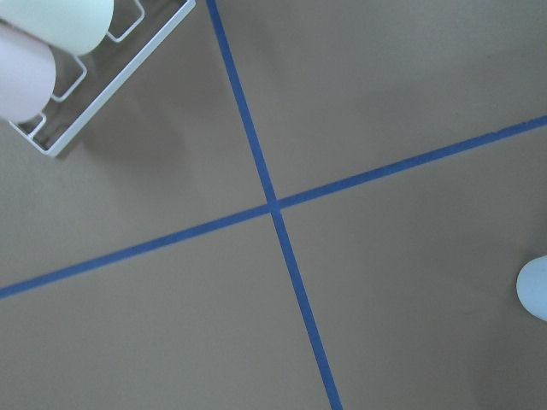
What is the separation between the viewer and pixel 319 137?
1.333ft

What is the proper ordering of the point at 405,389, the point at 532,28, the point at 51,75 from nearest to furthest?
the point at 51,75, the point at 405,389, the point at 532,28

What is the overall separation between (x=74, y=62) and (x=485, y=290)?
1.570ft

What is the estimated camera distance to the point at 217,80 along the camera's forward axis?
0.42 meters

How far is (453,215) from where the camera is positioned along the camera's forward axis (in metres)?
0.39

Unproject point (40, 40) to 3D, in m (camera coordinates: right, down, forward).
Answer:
(-0.193, -0.138, 0.327)

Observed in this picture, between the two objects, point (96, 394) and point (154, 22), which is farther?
point (154, 22)

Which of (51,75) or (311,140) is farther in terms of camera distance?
(311,140)

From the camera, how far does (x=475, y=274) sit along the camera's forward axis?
381mm

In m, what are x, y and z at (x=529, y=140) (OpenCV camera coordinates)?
(0.255, -0.067, 0.395)

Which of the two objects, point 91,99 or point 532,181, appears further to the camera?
point 91,99

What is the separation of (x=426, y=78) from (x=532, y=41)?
0.12 meters

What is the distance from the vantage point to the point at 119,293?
0.40 m

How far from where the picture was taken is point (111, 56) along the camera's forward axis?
1.400ft

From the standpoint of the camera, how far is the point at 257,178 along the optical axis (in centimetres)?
40.4

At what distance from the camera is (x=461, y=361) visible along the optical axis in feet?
1.22

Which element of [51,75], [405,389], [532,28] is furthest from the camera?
[532,28]

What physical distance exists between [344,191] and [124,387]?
0.941ft

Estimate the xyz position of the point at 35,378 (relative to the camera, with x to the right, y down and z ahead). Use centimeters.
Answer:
(-23.5, 16.9, 38.9)

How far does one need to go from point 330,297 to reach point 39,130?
1.144ft

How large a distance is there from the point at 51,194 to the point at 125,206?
0.08 meters

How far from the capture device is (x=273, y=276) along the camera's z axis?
15.38 inches

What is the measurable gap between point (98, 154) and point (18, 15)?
0.15 meters
